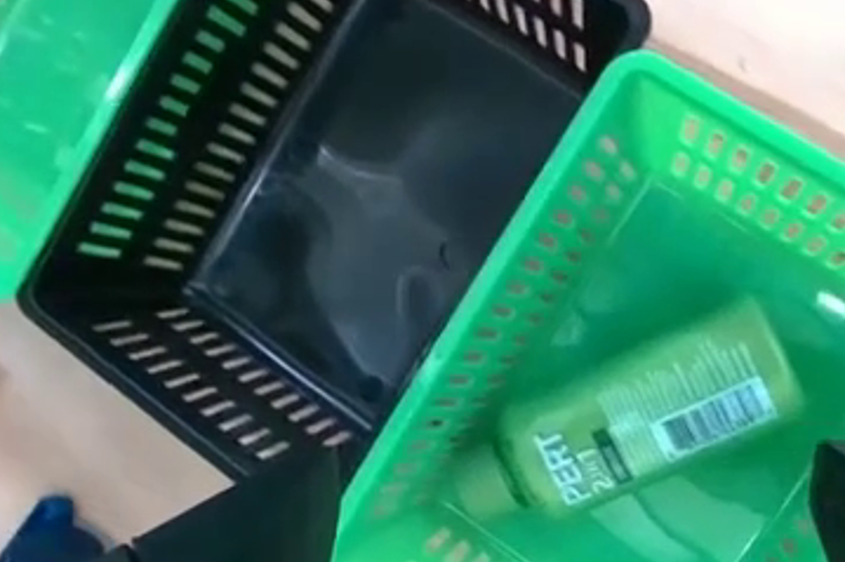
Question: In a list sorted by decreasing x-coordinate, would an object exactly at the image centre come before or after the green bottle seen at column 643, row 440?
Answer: After.

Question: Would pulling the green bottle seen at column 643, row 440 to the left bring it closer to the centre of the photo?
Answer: Yes.

